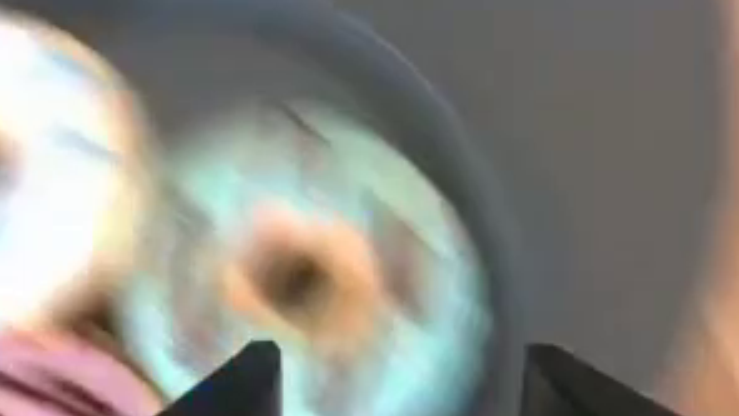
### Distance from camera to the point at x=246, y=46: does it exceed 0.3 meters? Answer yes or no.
No.

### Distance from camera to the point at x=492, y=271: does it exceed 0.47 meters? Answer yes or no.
No.

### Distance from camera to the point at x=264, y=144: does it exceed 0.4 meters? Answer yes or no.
No.

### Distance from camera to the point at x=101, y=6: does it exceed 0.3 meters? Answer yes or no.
No.

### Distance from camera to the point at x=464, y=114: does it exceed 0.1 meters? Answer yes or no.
Yes.

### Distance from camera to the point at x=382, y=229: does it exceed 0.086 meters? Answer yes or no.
Yes.

